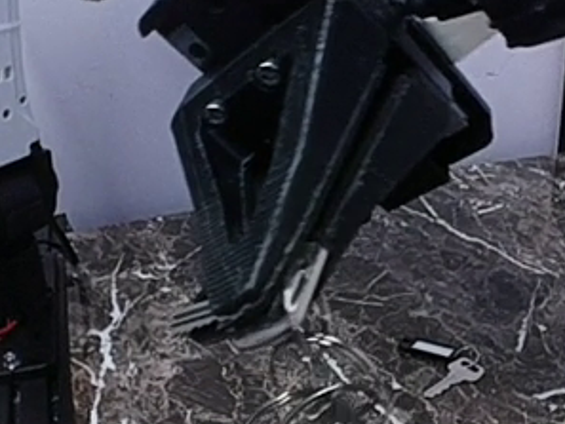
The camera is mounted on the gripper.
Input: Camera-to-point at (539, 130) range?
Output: 35.8in
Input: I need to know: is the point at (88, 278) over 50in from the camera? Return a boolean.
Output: false
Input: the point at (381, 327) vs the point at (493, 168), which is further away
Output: the point at (493, 168)
